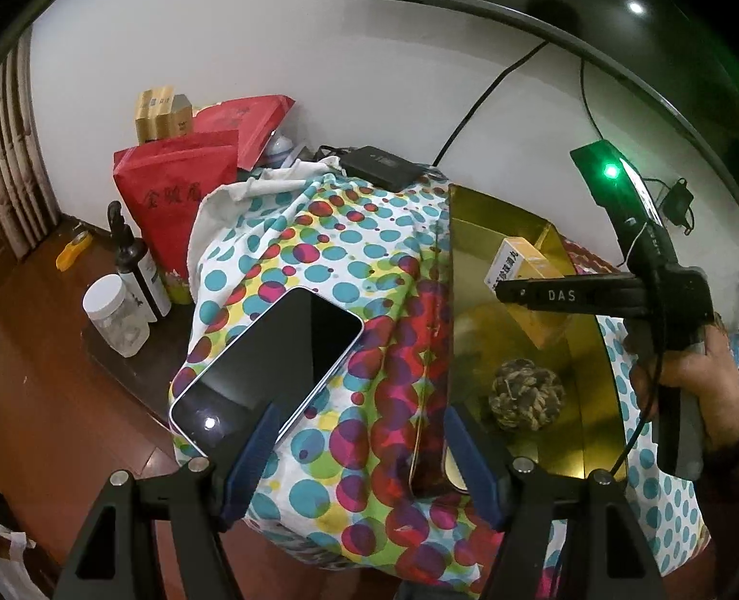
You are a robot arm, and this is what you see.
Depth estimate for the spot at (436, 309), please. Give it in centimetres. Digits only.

24.8

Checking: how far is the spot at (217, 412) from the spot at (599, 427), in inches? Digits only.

11.2

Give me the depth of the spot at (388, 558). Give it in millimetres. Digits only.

122

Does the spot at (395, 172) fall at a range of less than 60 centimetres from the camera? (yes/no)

yes

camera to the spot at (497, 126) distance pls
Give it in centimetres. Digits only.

37.0

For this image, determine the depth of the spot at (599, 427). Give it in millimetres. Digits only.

165

